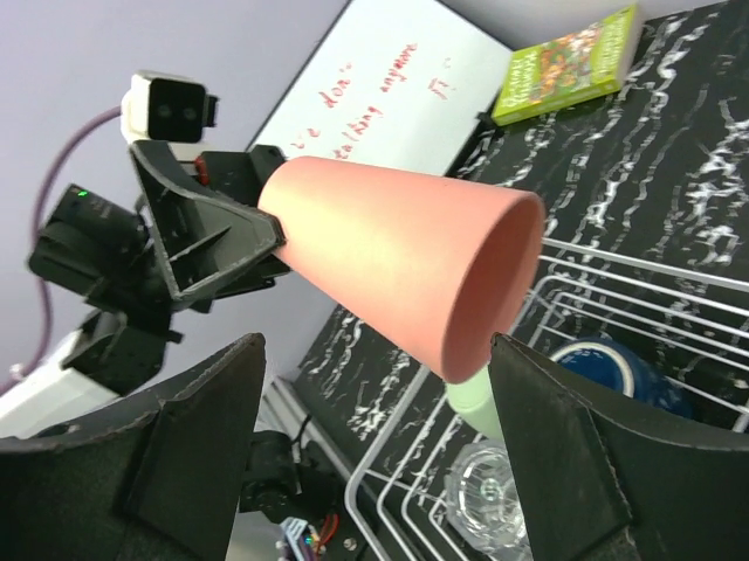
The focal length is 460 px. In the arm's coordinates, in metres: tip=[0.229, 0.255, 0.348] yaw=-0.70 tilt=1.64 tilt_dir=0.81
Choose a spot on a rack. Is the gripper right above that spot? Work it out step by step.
Rack: at (672, 314)
Spot straight below the gripper: (706, 557)
Gap right in the image ≈ 0.062 m, ignoring height (the point only appears left of the landing spot because of the viewpoint)
Gap up in the image ≈ 0.182 m
Image right, in the arm's axes = (cos(yaw), sin(yaw)) = (cos(-0.70), sin(-0.70)) = (0.765, -0.644)
Image up, in the arm's axes = (-sin(yaw), cos(yaw)) = (0.644, 0.765)
Move = gap right × image right + gap up × image up = 0.062 × (0.765, -0.644) + 0.182 × (0.644, 0.765) = (0.165, 0.099) m
Goal = tip + move = (0.229, 0.255) + (0.165, 0.099) = (0.394, 0.354) m
Distance to move = √(0.165² + 0.099²) = 0.192 m
Lined up (within 0.02 m)? 0.192 ≥ 0.02, so no
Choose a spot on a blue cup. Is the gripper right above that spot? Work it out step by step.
Blue cup: at (606, 362)
Spot straight below the gripper: (706, 557)
Gap right in the image ≈ 0.017 m, ignoring height (the point only appears left of the landing spot because of the viewpoint)
Gap up in the image ≈ 0.098 m
Image right, in the arm's axes = (cos(yaw), sin(yaw)) = (cos(-0.70), sin(-0.70)) = (0.765, -0.644)
Image up, in the arm's axes = (-sin(yaw), cos(yaw)) = (0.644, 0.765)
Move = gap right × image right + gap up × image up = 0.017 × (0.765, -0.644) + 0.098 × (0.644, 0.765) = (0.076, 0.064) m
Goal = tip + move = (0.229, 0.255) + (0.076, 0.064) = (0.305, 0.319) m
Distance to move = √(0.076² + 0.064²) = 0.099 m
Lined up (within 0.02 m)? 0.099 ≥ 0.02, so no
